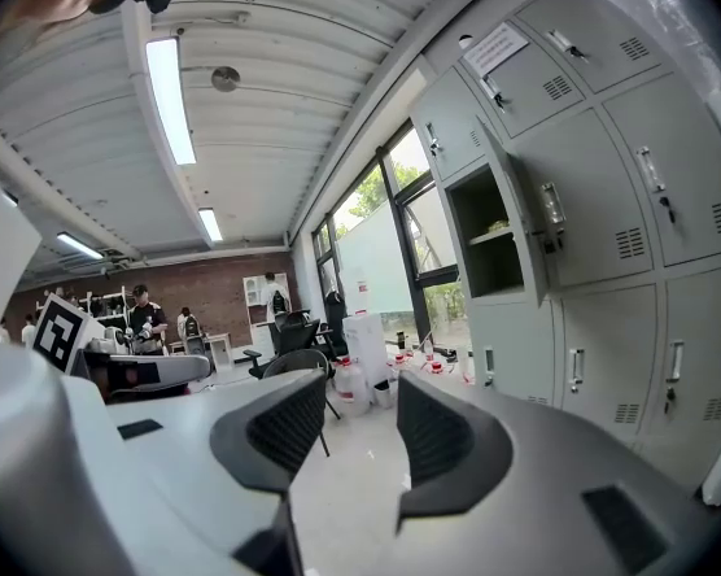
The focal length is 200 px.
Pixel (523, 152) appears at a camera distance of 1.3 ft.
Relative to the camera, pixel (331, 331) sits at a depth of 7.1 ft.
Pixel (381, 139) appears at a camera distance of 5.7 ft.
